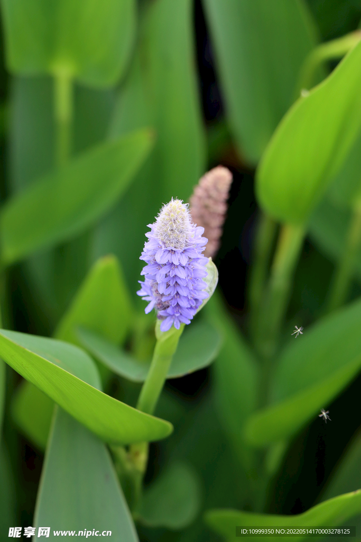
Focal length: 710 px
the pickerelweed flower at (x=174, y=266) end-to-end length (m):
0.059
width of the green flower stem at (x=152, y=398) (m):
0.010
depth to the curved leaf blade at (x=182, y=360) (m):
0.411
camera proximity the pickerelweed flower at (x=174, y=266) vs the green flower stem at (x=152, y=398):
pickerelweed flower
